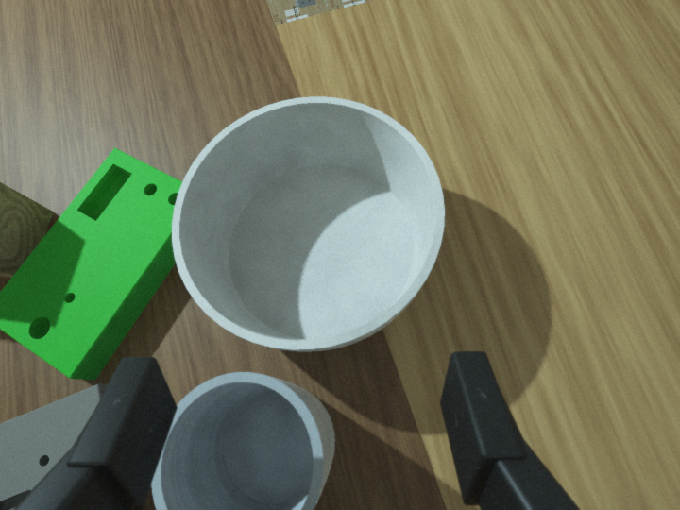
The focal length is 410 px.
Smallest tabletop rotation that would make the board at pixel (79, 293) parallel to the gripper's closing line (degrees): 60°
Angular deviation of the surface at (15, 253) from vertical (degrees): 0°
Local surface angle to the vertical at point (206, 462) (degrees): 3°
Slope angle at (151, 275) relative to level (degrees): 90°
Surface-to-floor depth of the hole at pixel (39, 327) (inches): 0.3 in
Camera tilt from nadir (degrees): 20°
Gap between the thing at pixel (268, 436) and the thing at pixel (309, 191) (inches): 0.4 in
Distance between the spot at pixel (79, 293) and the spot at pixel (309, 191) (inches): 5.2 in
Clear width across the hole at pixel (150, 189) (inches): 0.3 in
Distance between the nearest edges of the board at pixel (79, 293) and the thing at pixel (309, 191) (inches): 0.4 in
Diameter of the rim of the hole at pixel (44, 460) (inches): 0.2 in
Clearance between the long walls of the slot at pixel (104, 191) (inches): 0.6 in
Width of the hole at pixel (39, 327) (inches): 0.4 in
